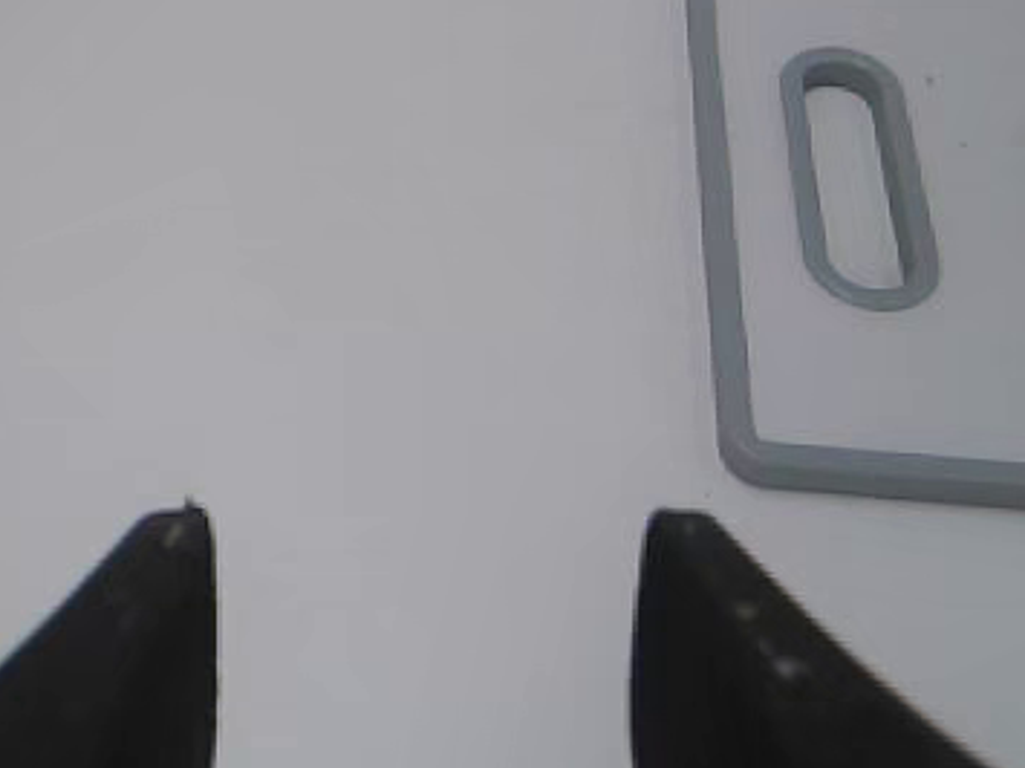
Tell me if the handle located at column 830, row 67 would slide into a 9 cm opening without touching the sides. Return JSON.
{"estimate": true}
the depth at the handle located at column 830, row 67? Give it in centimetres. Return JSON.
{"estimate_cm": 48.6}
